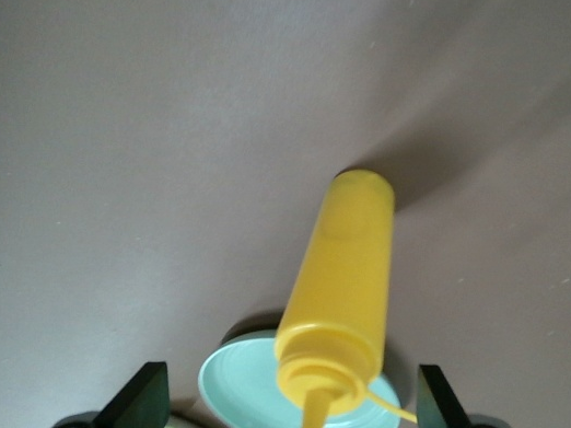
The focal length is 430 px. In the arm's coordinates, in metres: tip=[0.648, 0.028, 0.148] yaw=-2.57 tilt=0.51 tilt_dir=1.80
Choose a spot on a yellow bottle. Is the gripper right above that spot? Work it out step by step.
Yellow bottle: pixel (330, 335)
Where the gripper would land: (298, 369)
Error right in the image ≈ 0.011 m
Error up in the image ≈ 0.007 m
Image right, in the arm's axes = (cos(yaw), sin(yaw)) = (cos(-2.57), sin(-2.57)) = (-0.841, -0.541)
Image up, in the arm's axes = (-sin(yaw), cos(yaw)) = (0.541, -0.841)
Move = error right * image right + error up * image up = 0.011 * (-0.841, -0.541) + 0.007 * (0.541, -0.841) = (-0.005, -0.012) m
New position = tip + move = (0.648, 0.028) + (-0.005, -0.012) = (0.643, 0.016) m
Distance to move = sqrt((-0.005)^2 + (-0.012)^2) = 0.013 m
Lined up (within 0.02 m)? 0.013 < 0.02, so yes
